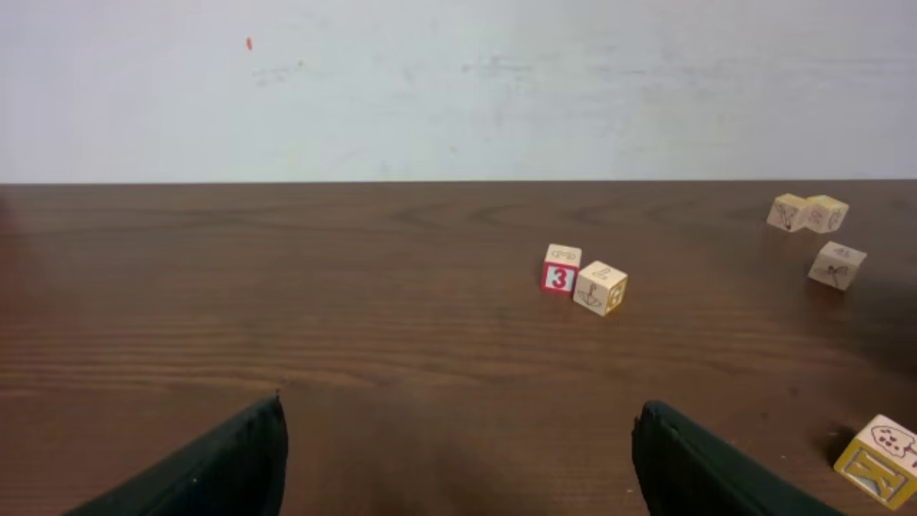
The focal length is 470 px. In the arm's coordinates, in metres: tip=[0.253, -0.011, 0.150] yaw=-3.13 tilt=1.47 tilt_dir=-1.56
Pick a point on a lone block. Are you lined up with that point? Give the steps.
Lone block: at (881, 459)
Where the gripper would land if it went straight down: below the picture
Gap right in the picture: about 0.227 m
Gap up in the picture: about 0.088 m
Picture right, in the arm's axes = (cos(yaw), sin(yaw)) = (cos(-3.13), sin(-3.13)) = (-1.000, -0.012)
Picture up, in the arm's axes = (-sin(yaw), cos(yaw)) = (0.012, -1.000)
Move = gap right * picture right + gap up * picture up = 0.227 * (-1.000, -0.012) + 0.088 * (0.012, -1.000) = (-0.226, -0.091) m
Goal = tip + move = (0.253, -0.011) + (-0.226, -0.091) = (0.027, -0.102) m
Length of the move = sqrt((-0.226)^2 + (-0.091)^2) = 0.244 m
Lined up (within 0.02 m)? 0.244 >= 0.02, so no
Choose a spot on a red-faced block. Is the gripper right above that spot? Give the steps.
Red-faced block: at (563, 268)
Where the gripper would land if it went straight down: below the picture
Gap right in the picture: about 0.091 m
Gap up in the picture: about 0.269 m
Picture right, in the arm's axes = (cos(yaw), sin(yaw)) = (cos(-3.13), sin(-3.13)) = (-1.000, -0.012)
Picture up, in the arm's axes = (-sin(yaw), cos(yaw)) = (0.012, -1.000)
Move = gap right * picture right + gap up * picture up = 0.091 * (-1.000, -0.012) + 0.269 * (0.012, -1.000) = (-0.088, -0.270) m
Goal = tip + move = (0.253, -0.011) + (-0.088, -0.270) = (0.165, -0.281) m
Length of the move = sqrt((-0.088)^2 + (-0.270)^2) = 0.284 m
Lined up (within 0.02 m)? 0.284 >= 0.02, so no
